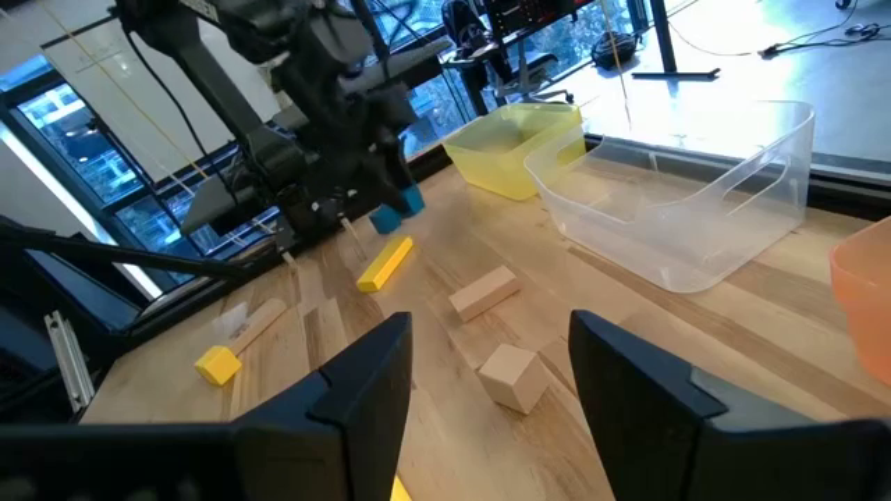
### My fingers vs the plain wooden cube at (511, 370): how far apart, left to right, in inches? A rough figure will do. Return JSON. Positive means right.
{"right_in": 1}

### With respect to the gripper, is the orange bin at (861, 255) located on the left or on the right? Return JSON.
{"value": "right"}

